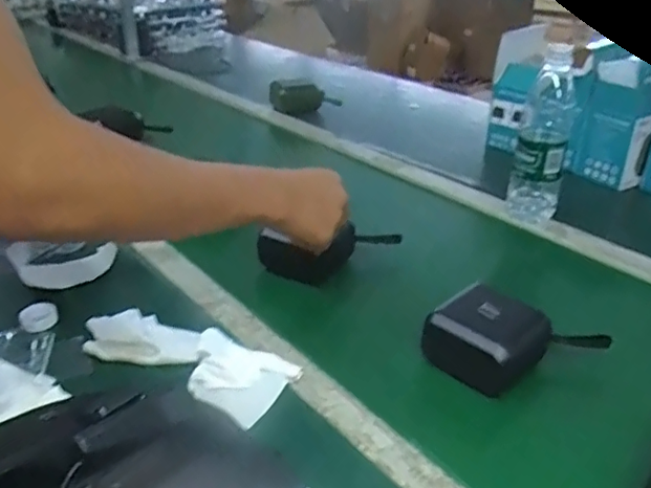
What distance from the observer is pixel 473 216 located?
1034 mm

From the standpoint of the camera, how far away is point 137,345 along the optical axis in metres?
0.553

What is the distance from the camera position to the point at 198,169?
47.7 centimetres

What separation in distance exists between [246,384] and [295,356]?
58mm

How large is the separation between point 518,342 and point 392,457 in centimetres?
15.1

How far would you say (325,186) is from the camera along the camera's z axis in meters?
0.580

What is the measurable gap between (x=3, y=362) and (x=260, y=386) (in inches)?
8.90

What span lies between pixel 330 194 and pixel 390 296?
23.8 centimetres

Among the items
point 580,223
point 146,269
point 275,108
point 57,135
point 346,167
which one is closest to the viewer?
point 57,135

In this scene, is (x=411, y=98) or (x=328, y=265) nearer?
(x=328, y=265)

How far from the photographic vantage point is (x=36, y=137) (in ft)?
1.131

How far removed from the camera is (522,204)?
2.746ft

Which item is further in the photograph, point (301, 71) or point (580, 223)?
point (301, 71)

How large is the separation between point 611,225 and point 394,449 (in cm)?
65.3

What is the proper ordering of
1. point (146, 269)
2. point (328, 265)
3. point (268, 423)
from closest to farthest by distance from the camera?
point (268, 423) → point (146, 269) → point (328, 265)

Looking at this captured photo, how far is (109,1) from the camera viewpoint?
6.742ft

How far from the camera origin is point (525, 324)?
53.4cm

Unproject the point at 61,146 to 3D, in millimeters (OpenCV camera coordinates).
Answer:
(-159, -59, 366)

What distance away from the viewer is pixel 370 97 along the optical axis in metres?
1.326

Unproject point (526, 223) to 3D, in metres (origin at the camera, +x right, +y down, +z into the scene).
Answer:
(0.275, -0.028, 0.831)

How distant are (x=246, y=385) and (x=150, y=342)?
10.1cm

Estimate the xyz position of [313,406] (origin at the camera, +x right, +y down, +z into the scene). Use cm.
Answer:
(-1.0, 13.6, 50.7)

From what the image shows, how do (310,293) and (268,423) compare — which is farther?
(310,293)
